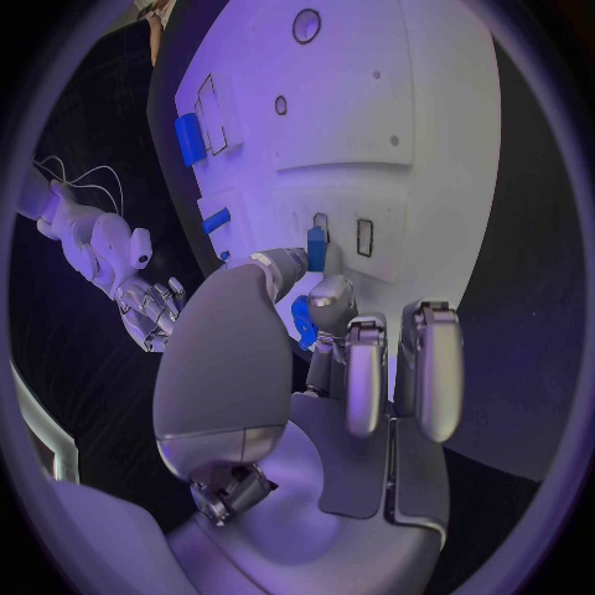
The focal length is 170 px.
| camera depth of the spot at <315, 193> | 12.3 cm |
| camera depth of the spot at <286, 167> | 12.3 cm |
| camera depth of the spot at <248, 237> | 22.2 cm |
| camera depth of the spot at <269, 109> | 10.2 cm |
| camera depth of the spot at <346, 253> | 13.3 cm |
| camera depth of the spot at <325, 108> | 8.1 cm |
